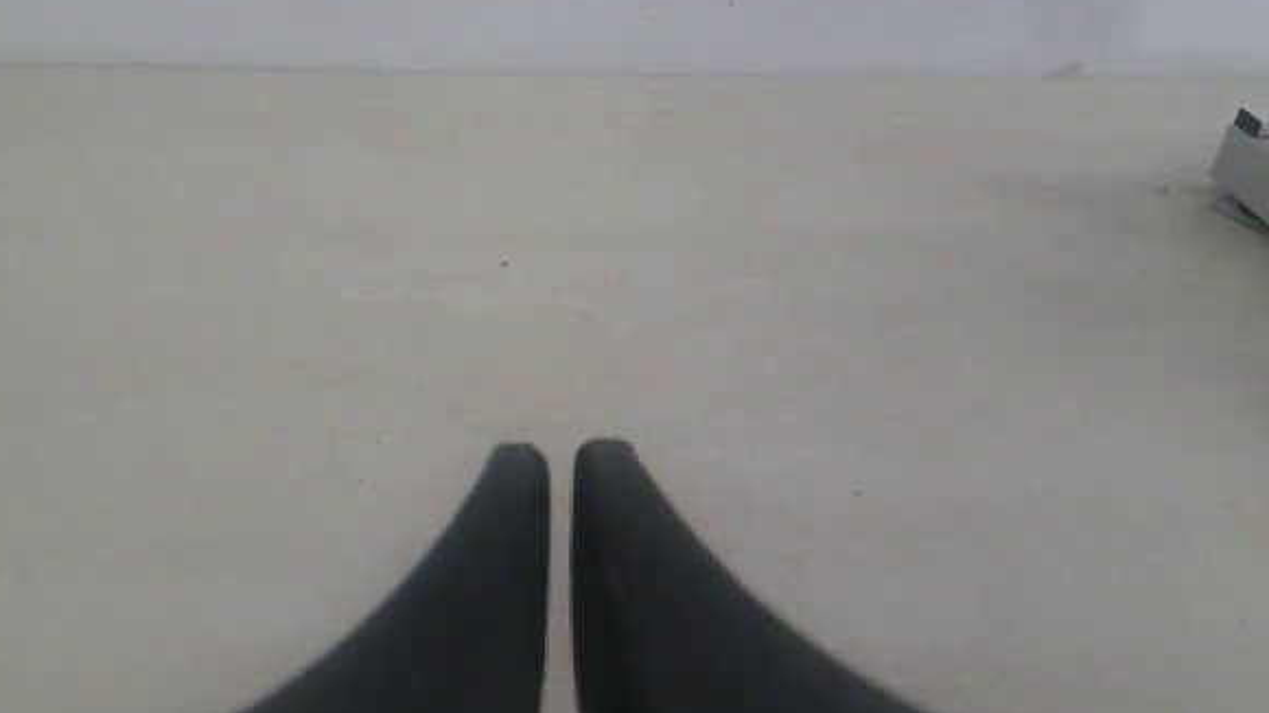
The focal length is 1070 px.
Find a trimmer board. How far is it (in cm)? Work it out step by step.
Location: (1250, 169)
Endpoints: (1239, 110), (1239, 204)
Span in the image = 204 − 110 = 94 px
Physical span ≈ 5.0 cm
Distance = focal length × physical span / span in the image = 1070 × 5.0 / 94 = 56.9 cm
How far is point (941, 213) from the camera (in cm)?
56.2
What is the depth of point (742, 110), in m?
0.668
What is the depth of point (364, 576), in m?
0.346
